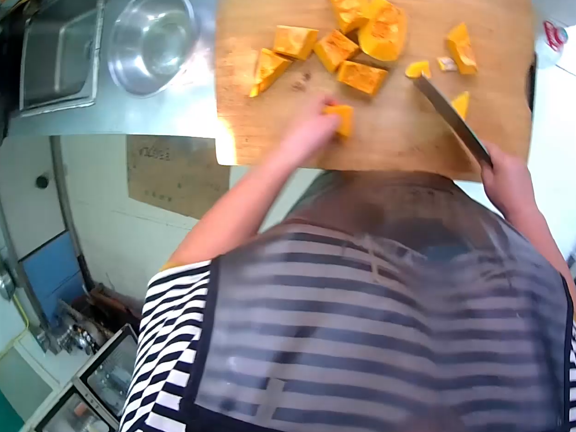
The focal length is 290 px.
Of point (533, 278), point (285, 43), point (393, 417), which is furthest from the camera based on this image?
point (285, 43)

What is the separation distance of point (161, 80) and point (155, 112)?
0.073m

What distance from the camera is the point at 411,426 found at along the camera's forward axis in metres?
0.105

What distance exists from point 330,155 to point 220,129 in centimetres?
21.7

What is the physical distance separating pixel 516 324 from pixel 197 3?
67.7 cm

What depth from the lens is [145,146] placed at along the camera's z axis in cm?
147.0

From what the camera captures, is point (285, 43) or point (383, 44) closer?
point (383, 44)

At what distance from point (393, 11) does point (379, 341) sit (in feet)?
1.427

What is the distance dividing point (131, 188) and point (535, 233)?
1.943 metres

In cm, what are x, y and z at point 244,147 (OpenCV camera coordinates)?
(-8.2, -12.8, 52.0)

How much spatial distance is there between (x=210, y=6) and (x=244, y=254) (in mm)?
514

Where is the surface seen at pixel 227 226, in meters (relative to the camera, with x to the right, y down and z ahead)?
(-0.068, 0.012, 0.317)

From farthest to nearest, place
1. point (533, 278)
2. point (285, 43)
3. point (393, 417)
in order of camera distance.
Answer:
point (285, 43), point (533, 278), point (393, 417)

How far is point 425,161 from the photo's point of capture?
1.449 feet

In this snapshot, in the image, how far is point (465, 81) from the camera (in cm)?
36.4

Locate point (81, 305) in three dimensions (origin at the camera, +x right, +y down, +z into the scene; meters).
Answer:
(-1.717, 0.747, 1.811)

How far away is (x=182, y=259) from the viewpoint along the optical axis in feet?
1.045

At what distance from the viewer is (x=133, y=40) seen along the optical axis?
0.463 m

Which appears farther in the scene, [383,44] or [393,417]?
[383,44]

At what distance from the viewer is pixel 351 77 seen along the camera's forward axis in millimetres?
387

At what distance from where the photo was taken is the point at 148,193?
1.634 metres

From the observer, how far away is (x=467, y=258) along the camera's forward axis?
0.189 metres

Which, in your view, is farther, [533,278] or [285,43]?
[285,43]
